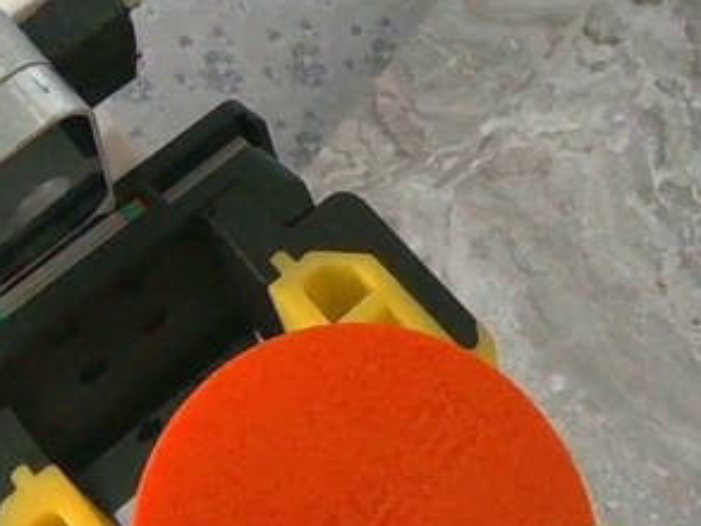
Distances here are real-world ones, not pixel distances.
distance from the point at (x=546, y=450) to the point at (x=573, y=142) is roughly 59 centimetres
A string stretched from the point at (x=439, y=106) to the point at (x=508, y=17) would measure 9 centimetres.
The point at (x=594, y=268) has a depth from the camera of 60 centimetres.
